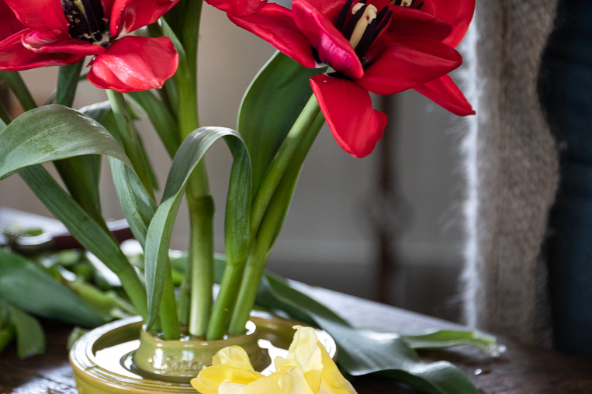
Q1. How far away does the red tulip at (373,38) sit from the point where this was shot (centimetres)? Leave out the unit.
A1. 72.6

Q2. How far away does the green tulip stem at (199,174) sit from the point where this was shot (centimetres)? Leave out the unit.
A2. 82.9

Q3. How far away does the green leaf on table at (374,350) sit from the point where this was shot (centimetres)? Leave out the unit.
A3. 90.3

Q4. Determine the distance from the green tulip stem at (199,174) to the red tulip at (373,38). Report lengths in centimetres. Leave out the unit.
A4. 14.7

